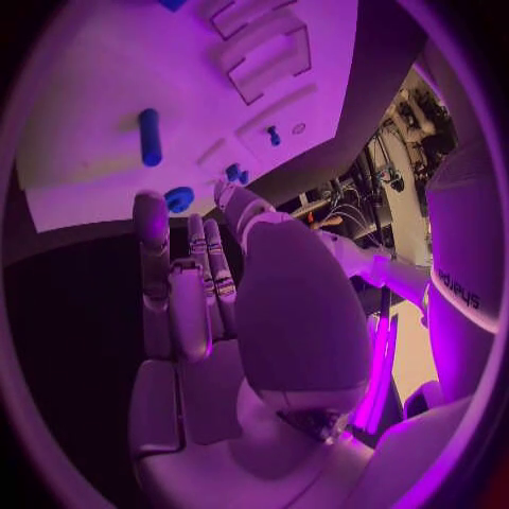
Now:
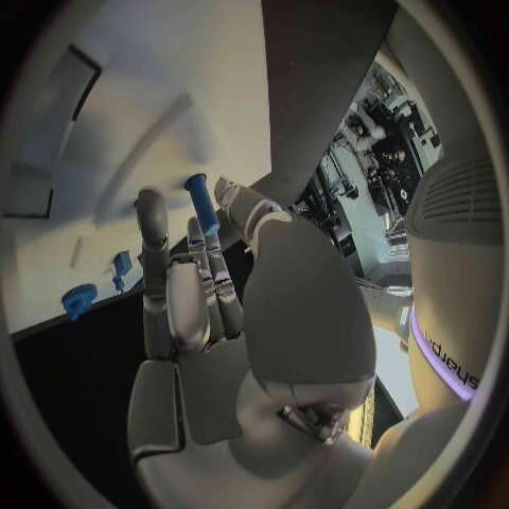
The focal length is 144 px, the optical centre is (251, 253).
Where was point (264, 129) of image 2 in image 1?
[339, 108]
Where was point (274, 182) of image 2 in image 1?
[333, 147]
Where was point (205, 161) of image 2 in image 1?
[307, 118]
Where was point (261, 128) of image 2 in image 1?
[337, 107]
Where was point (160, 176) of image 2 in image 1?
[288, 117]
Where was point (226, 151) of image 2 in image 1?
[318, 115]
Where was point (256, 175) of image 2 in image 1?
[325, 137]
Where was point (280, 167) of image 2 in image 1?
[341, 135]
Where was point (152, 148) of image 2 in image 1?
[294, 102]
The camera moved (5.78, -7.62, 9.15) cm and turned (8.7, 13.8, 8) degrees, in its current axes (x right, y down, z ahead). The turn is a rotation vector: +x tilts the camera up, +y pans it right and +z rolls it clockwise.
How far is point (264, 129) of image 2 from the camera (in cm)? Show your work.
Same point in image 1: (339, 108)
Lens distortion: too large to triangulate
Depth ≈ 12.1 cm
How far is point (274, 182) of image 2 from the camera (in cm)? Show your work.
Same point in image 1: (333, 147)
Lens distortion: too large to triangulate
Depth ≈ 27.4 cm
